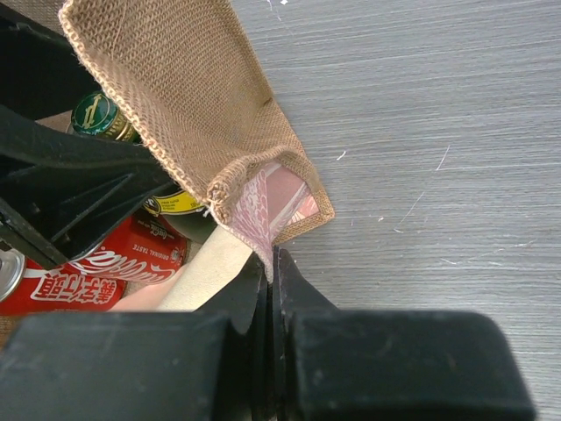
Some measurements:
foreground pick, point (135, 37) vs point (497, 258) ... point (135, 37)
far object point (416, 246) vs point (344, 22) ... point (344, 22)
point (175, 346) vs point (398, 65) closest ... point (175, 346)
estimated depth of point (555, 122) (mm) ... 305
